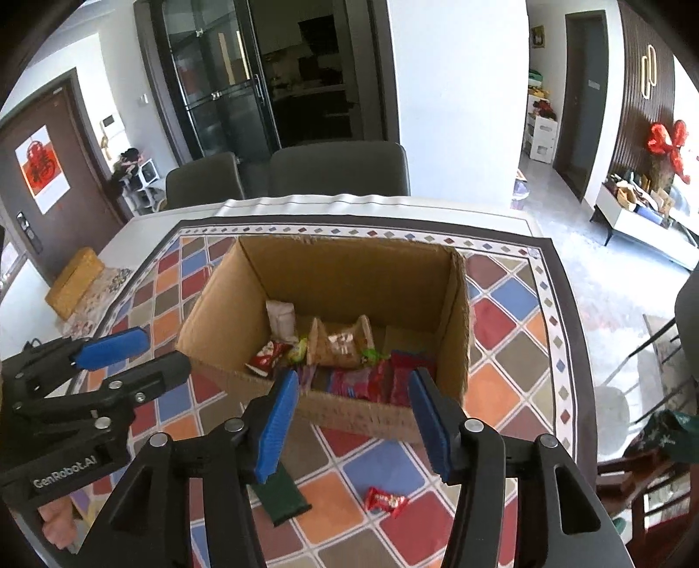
- Find the real distance, not the image one, between the spot at column 392, row 72 and the spot at column 358, row 515.
[A] 260.6 centimeters [B] 939.4 centimeters [C] 494.8 centimeters [D] 137.3 centimeters
- D
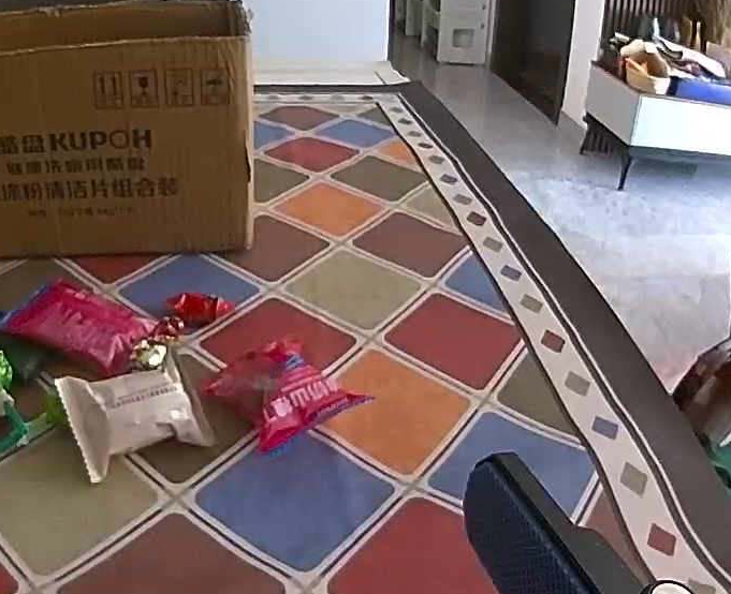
- Find the real distance, not the image one, between the spot at column 573, row 242 and the spot at column 596, row 176.
[A] 61.5 centimeters [B] 111.3 centimeters
- A
